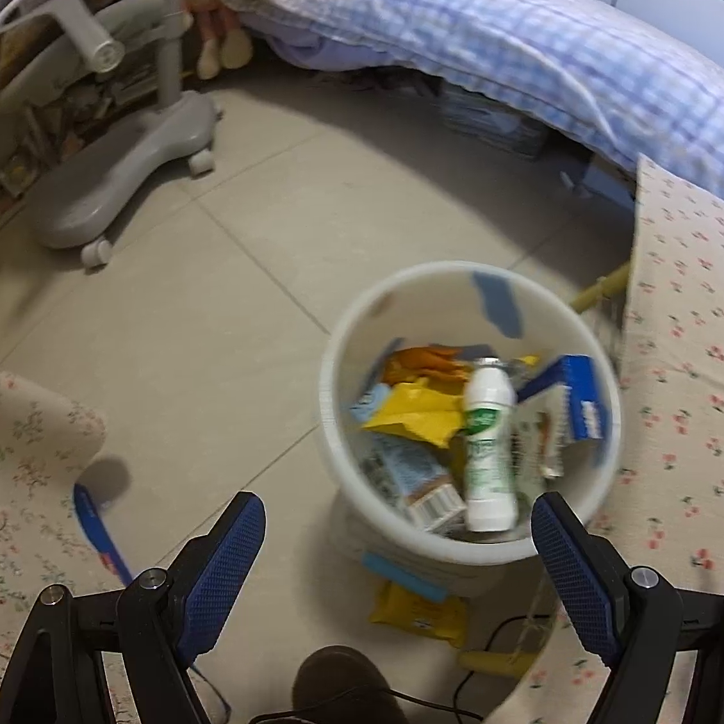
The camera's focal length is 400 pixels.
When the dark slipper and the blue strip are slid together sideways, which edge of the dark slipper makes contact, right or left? left
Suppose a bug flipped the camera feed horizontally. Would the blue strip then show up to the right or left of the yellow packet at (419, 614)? right
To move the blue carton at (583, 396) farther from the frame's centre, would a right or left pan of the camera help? left
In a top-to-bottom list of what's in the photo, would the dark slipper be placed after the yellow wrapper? yes
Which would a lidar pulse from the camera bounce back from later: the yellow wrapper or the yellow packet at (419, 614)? the yellow packet
